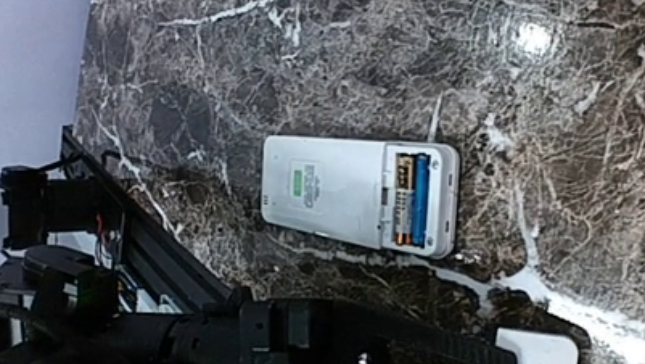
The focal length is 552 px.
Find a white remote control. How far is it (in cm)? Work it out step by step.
Position in the image: (336, 191)
Endpoints: (356, 244), (362, 140)
Apparent span = sqrt((362 - 356)**2 + (244 - 140)**2) = 104 px
Real span ~ 5.4 cm
Depth = focal length * real span / apparent span = 552 * 5.4 / 104 = 28.7 cm
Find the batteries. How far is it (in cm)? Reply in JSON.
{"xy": [415, 199], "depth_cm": 26.3}
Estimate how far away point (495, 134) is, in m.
0.247
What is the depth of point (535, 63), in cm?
23.3
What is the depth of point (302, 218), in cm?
31.5
